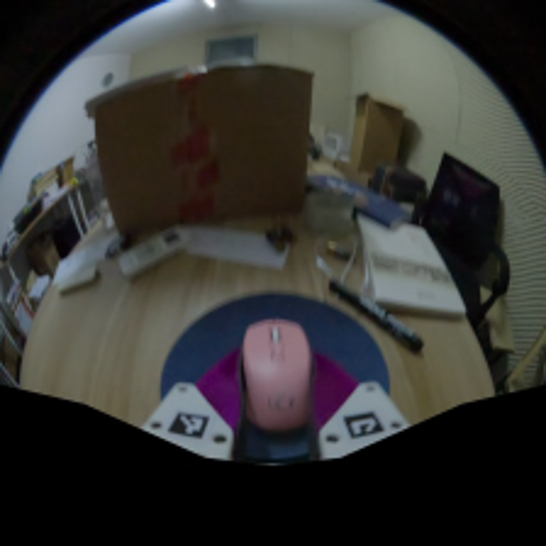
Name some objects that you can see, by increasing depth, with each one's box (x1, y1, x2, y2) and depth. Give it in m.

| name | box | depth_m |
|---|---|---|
| black marker pen | [329, 280, 424, 351] | 0.215 |
| dark blue round mat | [161, 292, 390, 397] | 0.223 |
| white book | [358, 214, 466, 317] | 0.286 |
| white remote control | [119, 227, 190, 278] | 0.307 |
| cardboard box | [88, 66, 312, 234] | 0.307 |
| white paper sheet | [180, 227, 290, 271] | 0.345 |
| clear plastic container | [302, 193, 353, 236] | 0.360 |
| cardboard box | [351, 95, 405, 173] | 1.398 |

